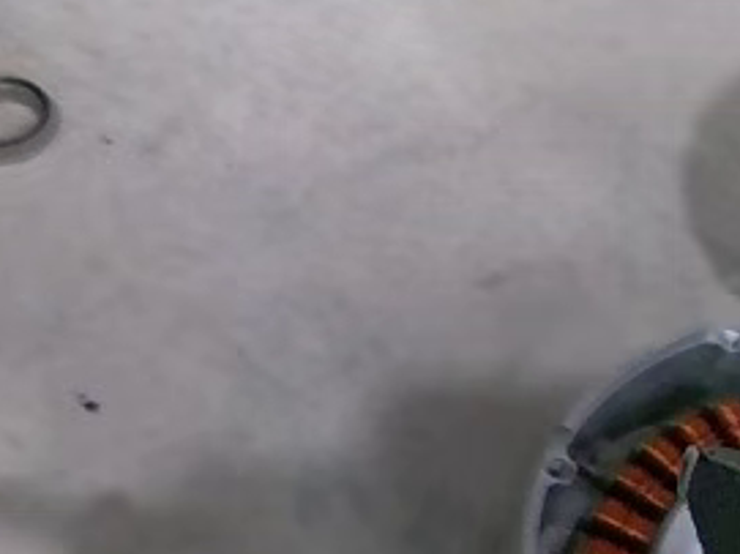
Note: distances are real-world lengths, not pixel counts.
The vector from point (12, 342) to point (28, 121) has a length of 52 millimetres.
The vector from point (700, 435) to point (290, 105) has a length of 110 millimetres.
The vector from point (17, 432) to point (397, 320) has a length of 71 millimetres.
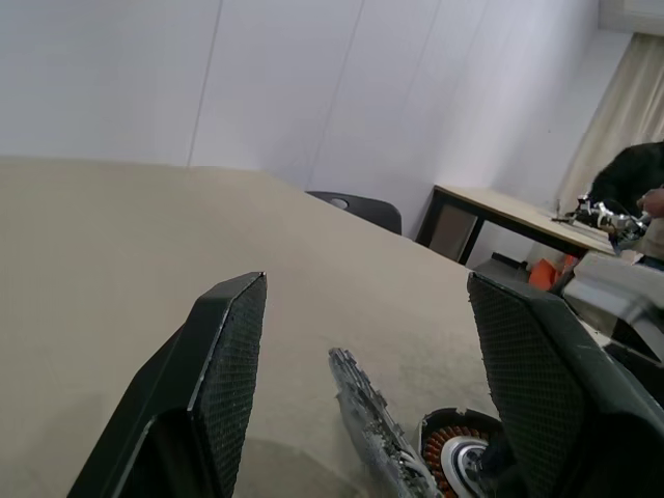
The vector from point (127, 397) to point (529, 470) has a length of 71 millimetres.
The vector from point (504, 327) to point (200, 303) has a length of 62 millimetres.
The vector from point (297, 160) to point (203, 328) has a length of 903 millimetres.
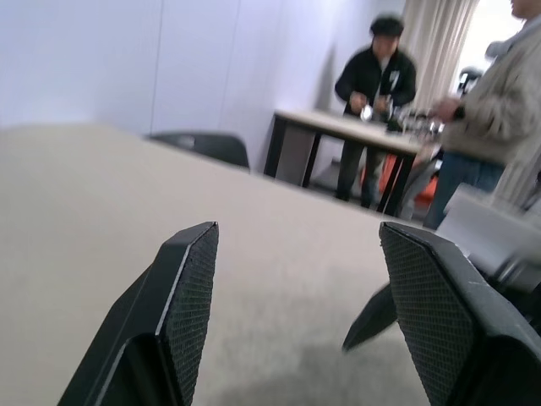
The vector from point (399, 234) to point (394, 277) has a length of 13 millimetres.
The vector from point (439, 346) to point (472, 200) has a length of 103 millimetres.
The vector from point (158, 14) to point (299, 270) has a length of 734 millimetres.
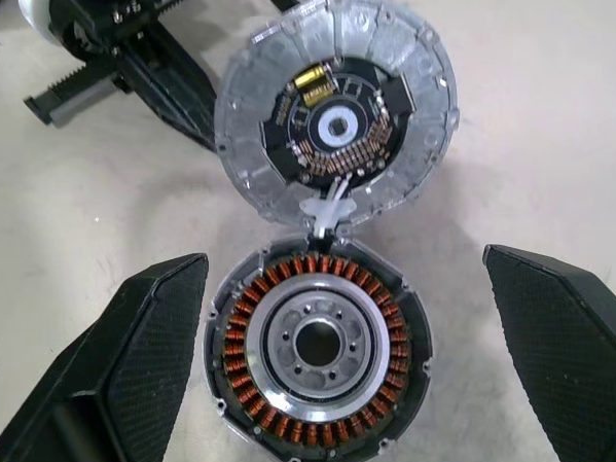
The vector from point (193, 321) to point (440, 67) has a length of 114 millimetres.
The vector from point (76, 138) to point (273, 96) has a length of 137 millimetres.
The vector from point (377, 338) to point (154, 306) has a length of 101 millimetres.
